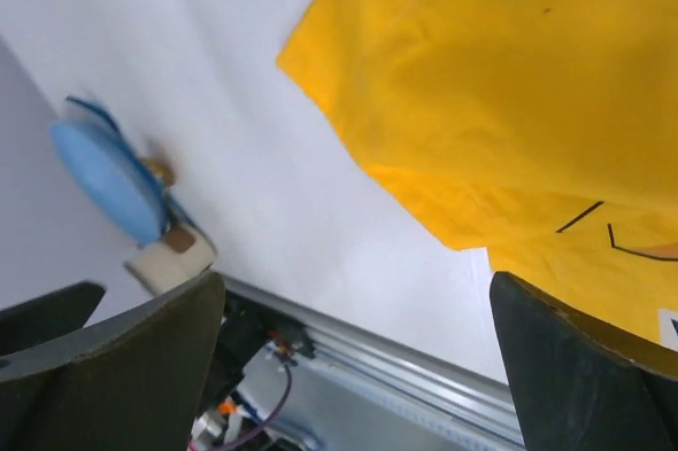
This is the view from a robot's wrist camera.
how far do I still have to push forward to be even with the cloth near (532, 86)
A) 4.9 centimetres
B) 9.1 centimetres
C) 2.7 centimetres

B

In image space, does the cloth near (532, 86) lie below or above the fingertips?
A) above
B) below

A

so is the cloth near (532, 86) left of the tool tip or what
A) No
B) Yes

A

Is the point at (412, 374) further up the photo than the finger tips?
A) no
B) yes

A

